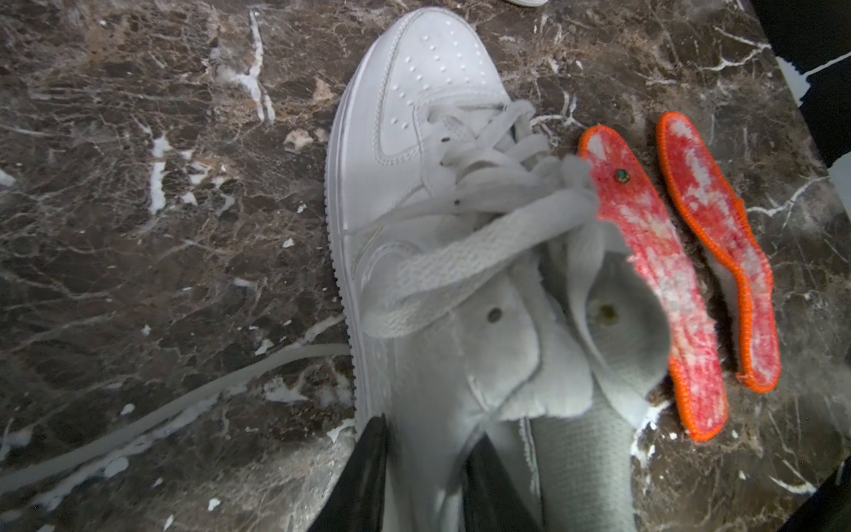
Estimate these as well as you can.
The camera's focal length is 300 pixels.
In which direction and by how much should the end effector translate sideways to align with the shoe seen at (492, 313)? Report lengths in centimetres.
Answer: right: 1.8 centimeters
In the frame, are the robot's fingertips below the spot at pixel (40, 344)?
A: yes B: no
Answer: A
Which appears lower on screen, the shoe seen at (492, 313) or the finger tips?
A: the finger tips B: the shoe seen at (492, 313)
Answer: A
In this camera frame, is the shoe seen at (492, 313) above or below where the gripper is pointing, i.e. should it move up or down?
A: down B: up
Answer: B
